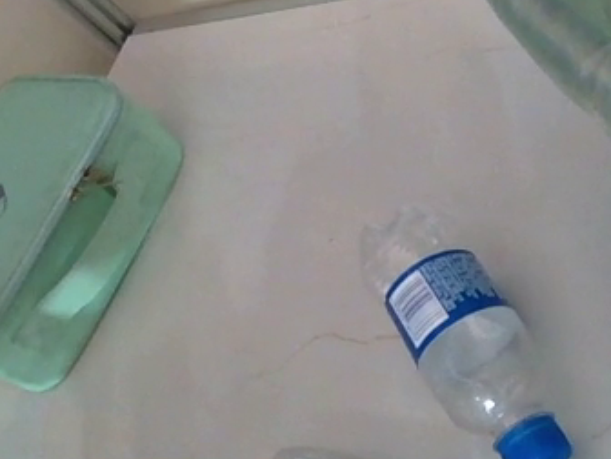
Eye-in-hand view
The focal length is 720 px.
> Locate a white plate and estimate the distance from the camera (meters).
Not in the image
> The spot at 210,224 and the spot at 451,197: distance, in meters?
Around 0.207 metres
> At which pixel can you see the blue-labelled bottle, and how far away, in meters?
459,330, 0.341 metres
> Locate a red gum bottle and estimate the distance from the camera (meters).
Not in frame
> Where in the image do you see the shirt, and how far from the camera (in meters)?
No shirt in this image
